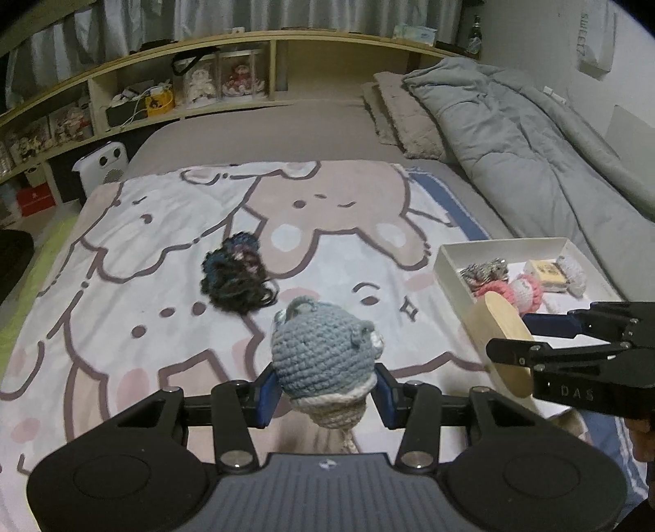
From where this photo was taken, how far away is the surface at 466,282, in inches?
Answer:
About 15.0in.
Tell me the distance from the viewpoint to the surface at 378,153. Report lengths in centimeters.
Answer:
About 76.2cm.
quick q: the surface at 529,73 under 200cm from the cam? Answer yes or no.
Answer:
Yes.
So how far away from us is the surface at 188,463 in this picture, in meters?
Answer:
About 0.056m.
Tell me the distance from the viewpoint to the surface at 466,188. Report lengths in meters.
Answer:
About 0.679m.
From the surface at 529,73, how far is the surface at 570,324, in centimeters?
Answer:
About 134.9cm.
